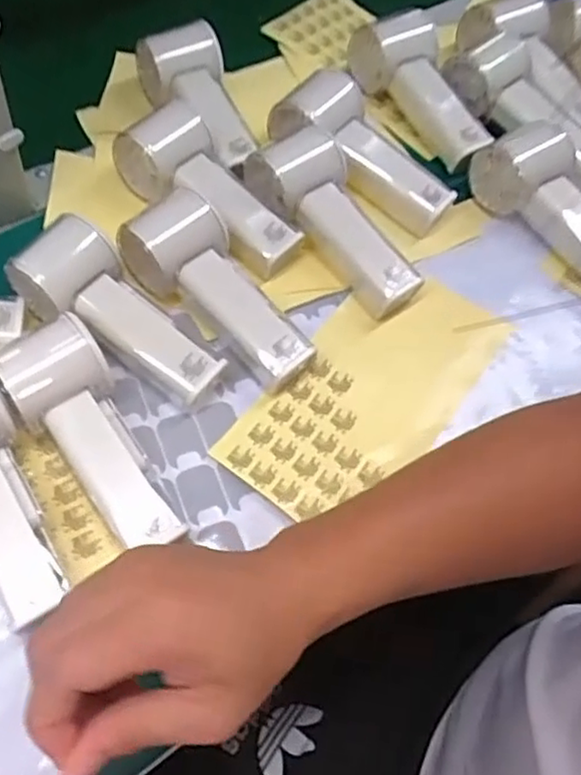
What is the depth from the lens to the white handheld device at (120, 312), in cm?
42.2
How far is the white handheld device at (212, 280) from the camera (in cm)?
43.9
